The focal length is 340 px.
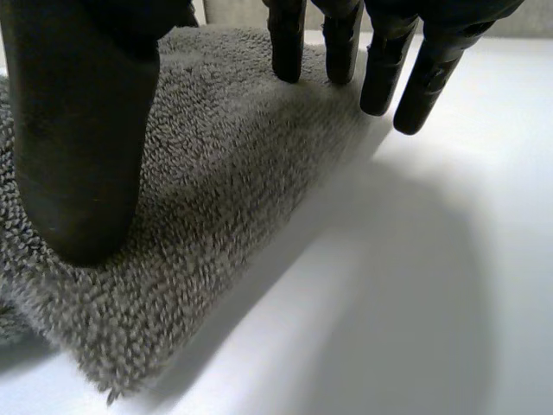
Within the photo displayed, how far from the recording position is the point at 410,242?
0.197 meters

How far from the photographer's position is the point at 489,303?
6.51 inches

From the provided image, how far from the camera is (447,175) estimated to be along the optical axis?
241 millimetres

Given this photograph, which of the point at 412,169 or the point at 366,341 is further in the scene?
the point at 412,169

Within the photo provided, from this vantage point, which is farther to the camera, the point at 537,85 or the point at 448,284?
the point at 537,85

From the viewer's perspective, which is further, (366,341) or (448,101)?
(448,101)

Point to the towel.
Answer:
(224, 190)

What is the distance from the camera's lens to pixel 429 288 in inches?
6.83

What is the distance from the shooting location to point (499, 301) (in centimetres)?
16.6

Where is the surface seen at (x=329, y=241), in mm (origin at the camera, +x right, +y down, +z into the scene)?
(33, 22, 202)

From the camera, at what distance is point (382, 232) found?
0.204 metres

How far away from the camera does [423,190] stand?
231 millimetres

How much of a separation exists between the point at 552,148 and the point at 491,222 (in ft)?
0.384

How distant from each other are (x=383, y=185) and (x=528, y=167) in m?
0.110

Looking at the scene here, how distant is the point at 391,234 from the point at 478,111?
0.198 metres

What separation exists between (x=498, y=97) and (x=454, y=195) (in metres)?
0.191

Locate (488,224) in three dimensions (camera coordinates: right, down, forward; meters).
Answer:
(0.129, 0.012, 0.203)

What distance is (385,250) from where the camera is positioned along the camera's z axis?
0.194 metres
